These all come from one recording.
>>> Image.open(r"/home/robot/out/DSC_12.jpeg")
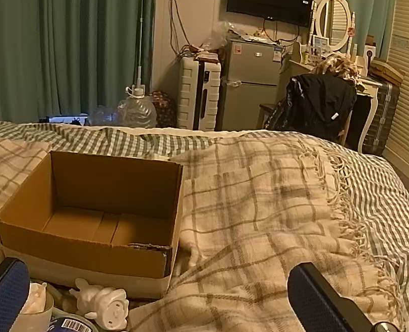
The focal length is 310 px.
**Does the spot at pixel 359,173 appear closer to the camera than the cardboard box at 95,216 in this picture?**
No.

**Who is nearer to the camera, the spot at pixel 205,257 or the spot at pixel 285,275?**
The spot at pixel 285,275.

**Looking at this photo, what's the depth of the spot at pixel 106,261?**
321 mm.

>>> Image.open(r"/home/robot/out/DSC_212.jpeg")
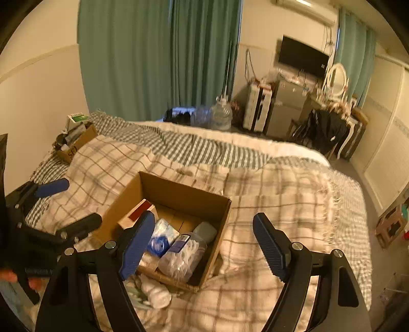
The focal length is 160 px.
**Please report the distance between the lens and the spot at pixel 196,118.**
1996 mm.

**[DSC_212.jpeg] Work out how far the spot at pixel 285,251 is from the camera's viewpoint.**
72 mm.

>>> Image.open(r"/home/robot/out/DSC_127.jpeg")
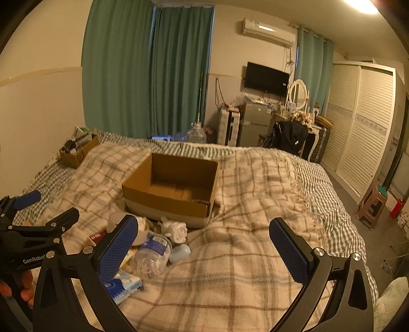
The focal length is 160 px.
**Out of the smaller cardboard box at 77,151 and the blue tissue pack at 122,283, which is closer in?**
The blue tissue pack.

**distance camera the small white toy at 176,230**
316 mm.

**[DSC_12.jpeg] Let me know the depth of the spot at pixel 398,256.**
444 mm.

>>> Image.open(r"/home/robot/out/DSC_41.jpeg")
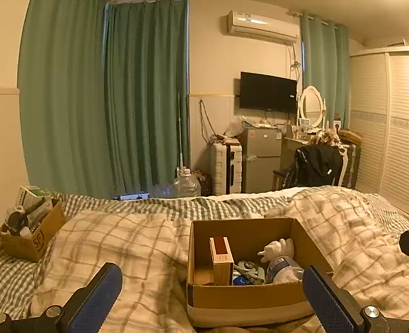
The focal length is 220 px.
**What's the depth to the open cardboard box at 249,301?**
245 mm.

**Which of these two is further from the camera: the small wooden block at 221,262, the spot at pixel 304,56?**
The spot at pixel 304,56.

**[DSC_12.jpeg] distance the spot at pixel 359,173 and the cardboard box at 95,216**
573 mm.

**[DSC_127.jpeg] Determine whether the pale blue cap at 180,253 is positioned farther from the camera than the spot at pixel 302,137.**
No.

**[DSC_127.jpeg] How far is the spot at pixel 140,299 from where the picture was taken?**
159 mm.

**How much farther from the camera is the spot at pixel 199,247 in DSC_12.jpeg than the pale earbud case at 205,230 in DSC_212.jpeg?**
101 mm.

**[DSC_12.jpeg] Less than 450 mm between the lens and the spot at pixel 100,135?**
No.

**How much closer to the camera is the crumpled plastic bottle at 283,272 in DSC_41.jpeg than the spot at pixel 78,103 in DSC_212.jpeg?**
351 mm.

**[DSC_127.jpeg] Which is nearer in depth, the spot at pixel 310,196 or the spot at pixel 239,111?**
The spot at pixel 310,196.

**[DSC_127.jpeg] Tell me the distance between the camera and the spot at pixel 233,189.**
497 mm.

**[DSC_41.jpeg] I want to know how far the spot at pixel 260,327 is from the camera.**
261 mm.

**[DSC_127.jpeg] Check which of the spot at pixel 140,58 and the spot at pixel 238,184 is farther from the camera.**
The spot at pixel 140,58.

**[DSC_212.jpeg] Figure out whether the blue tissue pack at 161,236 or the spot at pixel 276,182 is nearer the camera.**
The blue tissue pack at 161,236.

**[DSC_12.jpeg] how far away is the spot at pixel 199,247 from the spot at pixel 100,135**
443 mm.

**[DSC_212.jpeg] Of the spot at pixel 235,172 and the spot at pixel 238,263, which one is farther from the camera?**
The spot at pixel 235,172.

